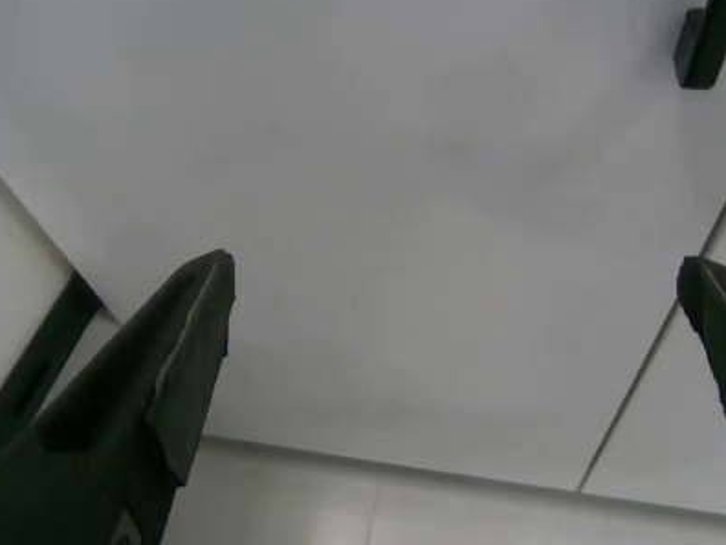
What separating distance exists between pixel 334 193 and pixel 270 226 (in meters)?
0.056

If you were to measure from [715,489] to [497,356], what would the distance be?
0.224m

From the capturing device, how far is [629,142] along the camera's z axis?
0.253 m

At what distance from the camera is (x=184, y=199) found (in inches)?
14.40

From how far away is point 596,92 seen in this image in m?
0.241

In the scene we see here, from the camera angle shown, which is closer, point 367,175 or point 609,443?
point 367,175

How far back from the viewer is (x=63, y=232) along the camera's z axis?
426 mm

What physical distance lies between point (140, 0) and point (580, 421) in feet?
1.242

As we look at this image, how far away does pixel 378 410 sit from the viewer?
49.8 cm

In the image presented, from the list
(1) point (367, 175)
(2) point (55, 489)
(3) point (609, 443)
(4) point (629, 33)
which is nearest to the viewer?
(2) point (55, 489)

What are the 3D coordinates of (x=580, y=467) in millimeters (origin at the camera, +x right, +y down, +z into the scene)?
(181, 162, 482)

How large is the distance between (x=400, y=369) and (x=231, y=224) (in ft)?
0.538

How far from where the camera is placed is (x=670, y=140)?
245 mm

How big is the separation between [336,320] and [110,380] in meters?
0.340

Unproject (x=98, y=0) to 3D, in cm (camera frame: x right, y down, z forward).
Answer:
(-11.2, -11.5, 26.8)

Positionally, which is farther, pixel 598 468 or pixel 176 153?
pixel 598 468

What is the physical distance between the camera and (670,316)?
1.060 ft

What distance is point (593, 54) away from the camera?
229mm

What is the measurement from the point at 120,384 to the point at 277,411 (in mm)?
474

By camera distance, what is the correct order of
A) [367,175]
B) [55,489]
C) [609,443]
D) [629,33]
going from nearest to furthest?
[55,489]
[629,33]
[367,175]
[609,443]

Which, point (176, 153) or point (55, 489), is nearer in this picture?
point (55, 489)

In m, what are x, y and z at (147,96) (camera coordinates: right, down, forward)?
(-0.104, -0.086, 0.306)

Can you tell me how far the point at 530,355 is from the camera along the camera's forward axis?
388 mm
